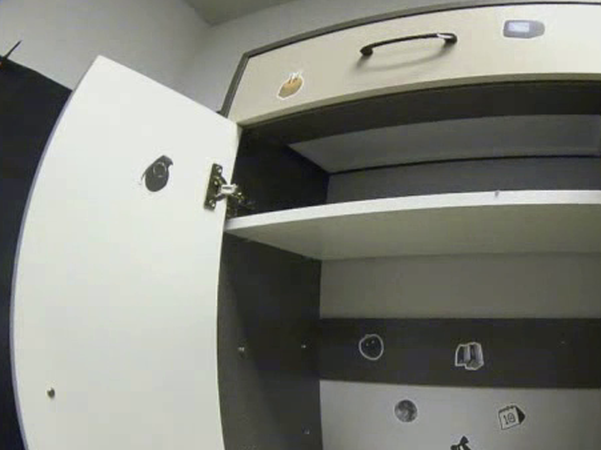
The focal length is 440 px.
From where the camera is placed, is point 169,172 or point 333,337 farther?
point 333,337

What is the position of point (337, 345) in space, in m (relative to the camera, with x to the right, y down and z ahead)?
(0.060, 0.236, 0.716)

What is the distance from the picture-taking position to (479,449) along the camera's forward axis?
0.528 m

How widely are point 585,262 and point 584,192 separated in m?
0.283

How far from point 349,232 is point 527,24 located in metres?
0.364

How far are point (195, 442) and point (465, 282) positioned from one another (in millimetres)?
482

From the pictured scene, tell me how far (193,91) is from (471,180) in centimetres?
124.3

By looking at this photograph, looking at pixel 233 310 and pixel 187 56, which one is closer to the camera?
pixel 233 310

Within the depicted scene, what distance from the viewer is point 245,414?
1.720ft

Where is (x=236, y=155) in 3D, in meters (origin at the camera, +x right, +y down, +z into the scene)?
(-0.090, -0.106, 0.560)

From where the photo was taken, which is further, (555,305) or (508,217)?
(555,305)

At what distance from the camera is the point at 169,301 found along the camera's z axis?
445 millimetres

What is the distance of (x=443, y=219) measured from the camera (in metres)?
0.455

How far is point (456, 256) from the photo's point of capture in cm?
66.1

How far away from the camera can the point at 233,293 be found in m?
0.551

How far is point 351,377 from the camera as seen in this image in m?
0.685

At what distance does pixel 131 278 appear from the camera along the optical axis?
15.88 inches
